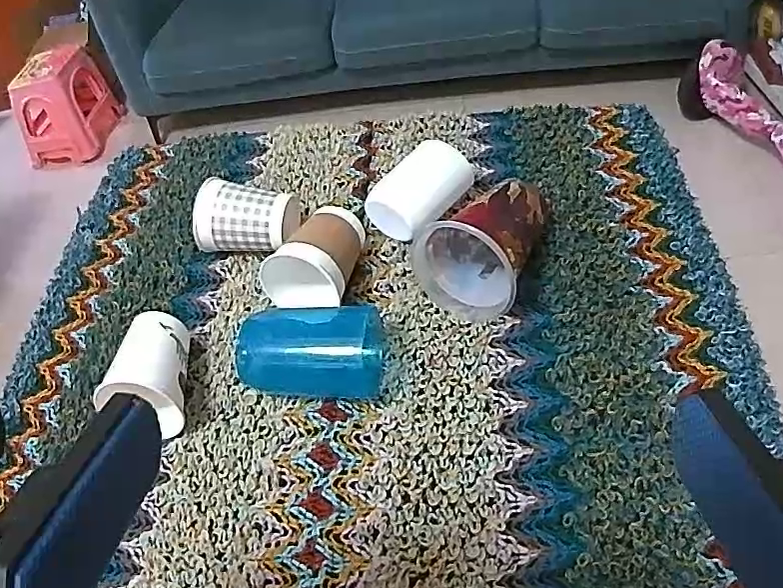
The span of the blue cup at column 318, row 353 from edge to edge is 6 cm.
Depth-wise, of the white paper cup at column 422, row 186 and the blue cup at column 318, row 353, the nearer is the blue cup.
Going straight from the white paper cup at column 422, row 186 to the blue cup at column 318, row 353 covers 18 cm.
